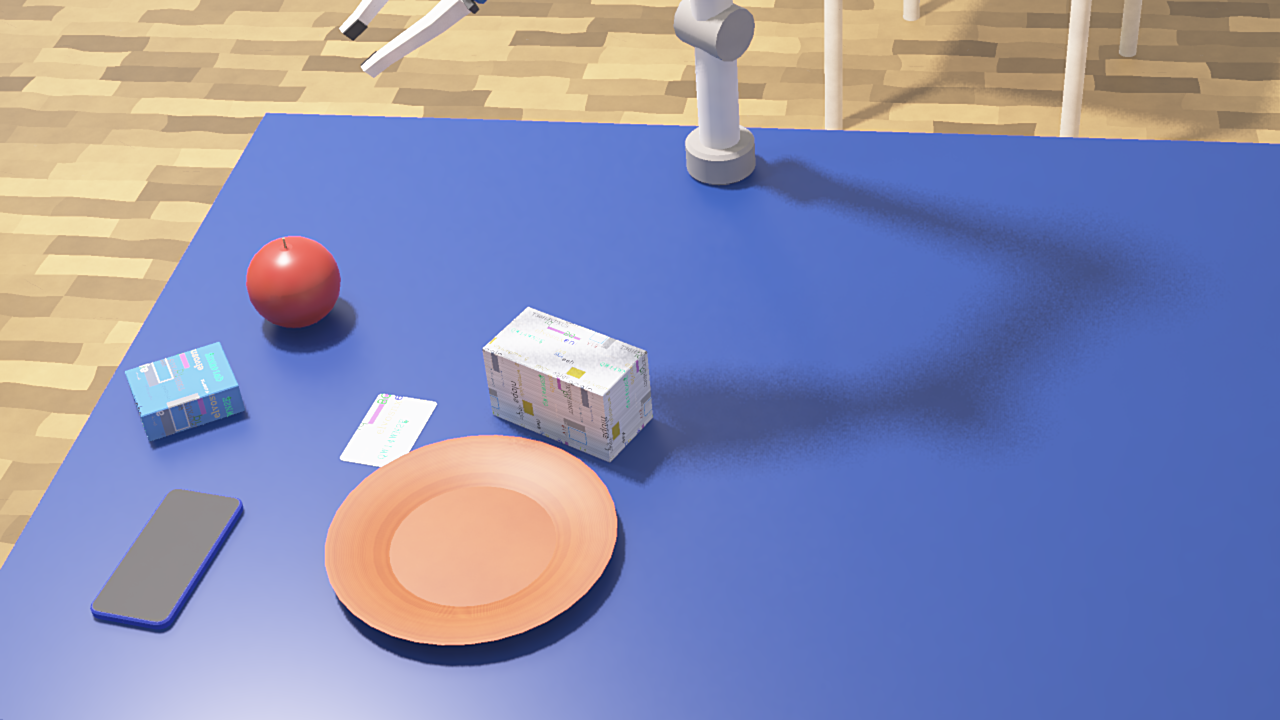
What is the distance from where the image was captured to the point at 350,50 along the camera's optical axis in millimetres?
3306

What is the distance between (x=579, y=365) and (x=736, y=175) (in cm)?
38.3

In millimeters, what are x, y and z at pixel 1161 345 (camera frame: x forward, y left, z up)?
(1588, -445, 12)

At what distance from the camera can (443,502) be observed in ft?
4.903

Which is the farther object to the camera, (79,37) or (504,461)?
(79,37)

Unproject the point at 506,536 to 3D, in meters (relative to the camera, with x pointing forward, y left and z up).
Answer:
(1.460, 0.105, -0.139)

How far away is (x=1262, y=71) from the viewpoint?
304.6 cm

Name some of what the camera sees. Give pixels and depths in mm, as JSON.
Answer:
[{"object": "phone", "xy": [167, 559], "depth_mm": 1460}, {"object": "box", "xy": [568, 383], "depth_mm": 1492}]

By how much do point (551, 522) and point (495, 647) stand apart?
0.426 ft

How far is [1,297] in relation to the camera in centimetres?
280.5

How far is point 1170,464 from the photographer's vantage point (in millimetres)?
1476

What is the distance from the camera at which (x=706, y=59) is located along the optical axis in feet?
5.719

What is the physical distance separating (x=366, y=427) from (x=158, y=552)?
0.207 metres

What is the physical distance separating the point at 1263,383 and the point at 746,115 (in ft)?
5.263

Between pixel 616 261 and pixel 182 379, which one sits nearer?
pixel 182 379

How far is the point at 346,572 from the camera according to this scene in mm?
1428

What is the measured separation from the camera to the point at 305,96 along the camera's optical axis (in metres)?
3.195

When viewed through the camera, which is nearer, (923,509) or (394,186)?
(923,509)
